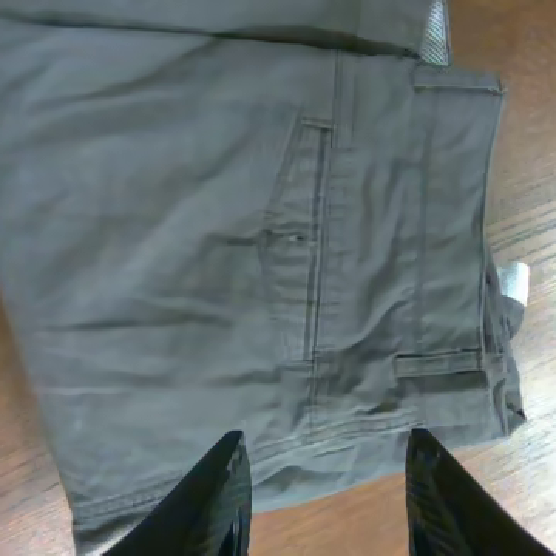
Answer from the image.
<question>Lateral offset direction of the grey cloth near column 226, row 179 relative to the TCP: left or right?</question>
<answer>left</answer>
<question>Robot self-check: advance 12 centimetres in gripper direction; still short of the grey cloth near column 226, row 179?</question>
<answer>yes</answer>
